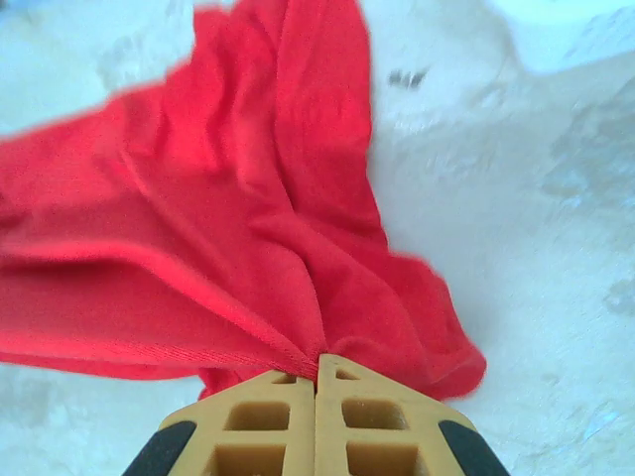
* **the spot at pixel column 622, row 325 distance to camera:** 23.2 cm
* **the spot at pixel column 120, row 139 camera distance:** 34.4 cm
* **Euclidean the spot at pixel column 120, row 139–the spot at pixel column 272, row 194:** 16.0 cm
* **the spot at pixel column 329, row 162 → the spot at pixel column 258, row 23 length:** 16.6 cm
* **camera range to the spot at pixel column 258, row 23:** 36.4 cm
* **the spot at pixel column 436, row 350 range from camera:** 23.3 cm
